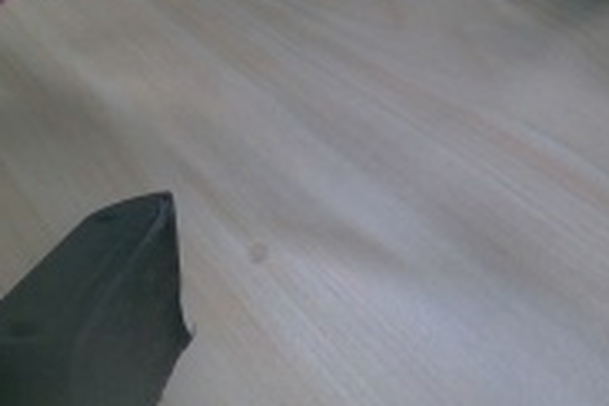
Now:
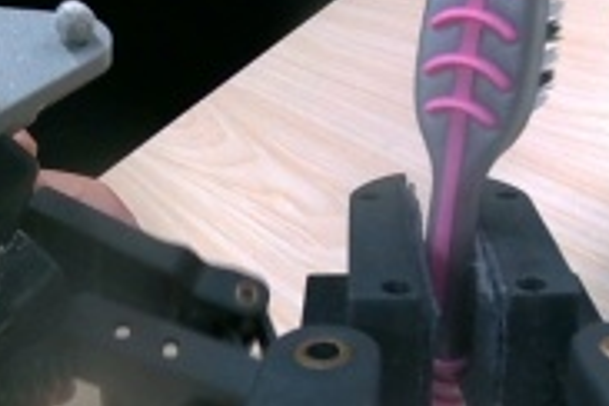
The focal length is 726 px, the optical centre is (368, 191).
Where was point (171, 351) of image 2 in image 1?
out of view
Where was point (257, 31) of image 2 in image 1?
out of view
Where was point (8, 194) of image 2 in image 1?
out of view
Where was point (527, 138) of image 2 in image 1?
out of view
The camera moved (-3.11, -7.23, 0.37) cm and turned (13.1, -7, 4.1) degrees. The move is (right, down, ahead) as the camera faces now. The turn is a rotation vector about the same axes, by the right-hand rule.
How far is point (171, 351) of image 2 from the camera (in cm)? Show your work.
Same point in image 1: out of view, so can't triangulate
Depth by eye ~ 14.5 cm
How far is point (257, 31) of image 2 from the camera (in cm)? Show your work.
Same point in image 1: out of view, so can't triangulate
Depth by eye ~ 129.9 cm
